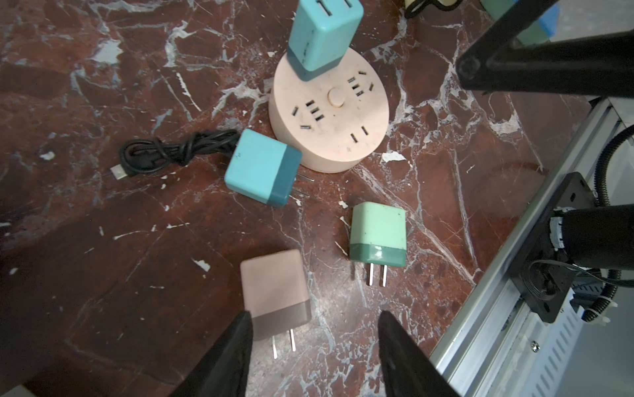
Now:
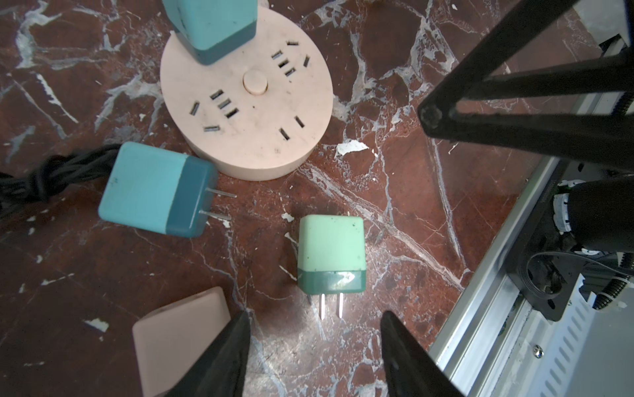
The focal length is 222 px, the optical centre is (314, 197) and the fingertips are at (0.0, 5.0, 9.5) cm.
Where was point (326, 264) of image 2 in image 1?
[378, 240]
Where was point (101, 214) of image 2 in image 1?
[226, 178]
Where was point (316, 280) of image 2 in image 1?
[371, 251]
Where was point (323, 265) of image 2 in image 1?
[376, 241]
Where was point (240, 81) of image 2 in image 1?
[325, 95]
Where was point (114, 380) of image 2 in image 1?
[210, 311]
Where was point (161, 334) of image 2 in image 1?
[261, 273]
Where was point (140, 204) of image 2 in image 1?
[254, 174]
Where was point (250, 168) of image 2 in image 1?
[330, 160]
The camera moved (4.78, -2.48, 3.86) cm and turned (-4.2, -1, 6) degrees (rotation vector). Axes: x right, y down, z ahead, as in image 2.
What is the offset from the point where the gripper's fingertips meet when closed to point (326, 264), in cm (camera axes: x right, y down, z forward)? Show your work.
In image 1: (378, 240)
Lens distortion: small
Without the rotation = (378, 240) rotated by (4.2, 1, -6) degrees = (385, 216)
Shift in x = 385 - 326 = 59 px
Pixels from centre = 385 - 314 = 71 px
Depth = (focal length * move right - pixels from centre * move ahead) / shift = (222 * 4.78 - 71 * 3.86) / 59 = (1061.16 - 274.06) / 59 = 787.1 / 59 = 13.3 cm
Right of the camera ≈ 0.7 cm
Down from the camera ≈ 3.7 cm
Offset = (right, down, depth) - fingertips = (0.7, 3.7, 13.3) - (0.0, 5.0, 9.5) = (0.7, -1.3, 3.8) cm
If I closed now, would that point be between the fingertips? no
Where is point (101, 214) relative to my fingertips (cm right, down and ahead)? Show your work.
In image 1: (226, 178)
Lens distortion: small
Without the rotation = (226, 178) rotated by (4.2, 1, -6) degrees = (227, 171)
Shift in x = 227 - 101 = 126 px
Pixels from centre = 227 - 314 = -87 px
Depth = (focal length * move right - pixels from centre * move ahead) / shift = (222 * 4.78 - (-87) * 3.86) / 126 = (1061.16 - (-335.82)) / 126 = 1396.98 / 126 = 11.1 cm
Right of the camera = (x - centre x) * depth / focal length = (101 - 314) * 11.1 / 222 = -10.6 cm
Down from the camera = (y - centre y) * depth / focal length = (214 - 197) * 11.1 / 222 = 0.8 cm
Offset = (right, down, depth) - fingertips = (-10.6, 0.8, 11.1) - (0.0, 5.0, 9.5) = (-10.6, -4.2, 1.6) cm
If I closed now, would that point be between the fingertips? no
